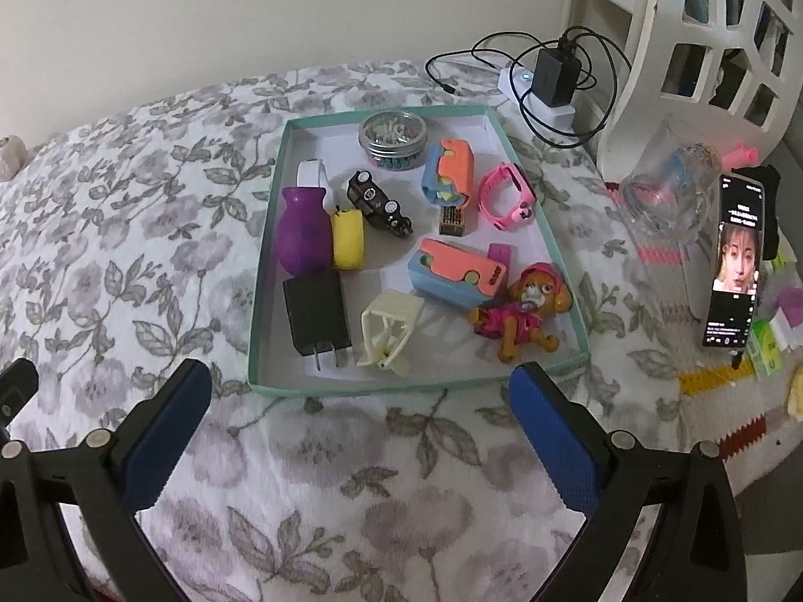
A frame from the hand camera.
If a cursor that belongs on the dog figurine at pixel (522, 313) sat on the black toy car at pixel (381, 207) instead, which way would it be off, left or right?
Left
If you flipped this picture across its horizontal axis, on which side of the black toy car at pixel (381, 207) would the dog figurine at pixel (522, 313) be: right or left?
Right
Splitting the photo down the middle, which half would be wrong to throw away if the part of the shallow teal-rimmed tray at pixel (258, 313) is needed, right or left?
Left
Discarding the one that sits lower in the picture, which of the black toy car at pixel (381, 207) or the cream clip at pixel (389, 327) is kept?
The black toy car
